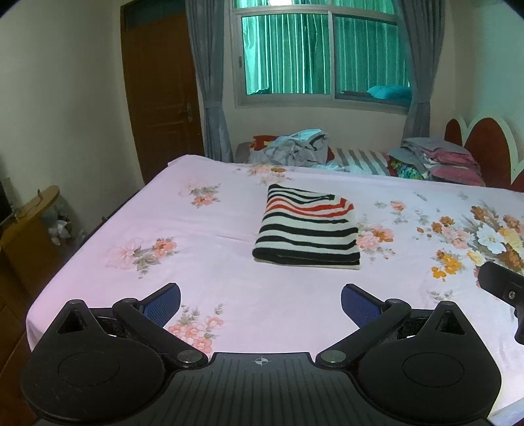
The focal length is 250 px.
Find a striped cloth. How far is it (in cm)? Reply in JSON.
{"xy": [308, 228], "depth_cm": 52.6}
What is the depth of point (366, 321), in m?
0.105
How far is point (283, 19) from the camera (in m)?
1.608
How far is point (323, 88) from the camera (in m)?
1.942
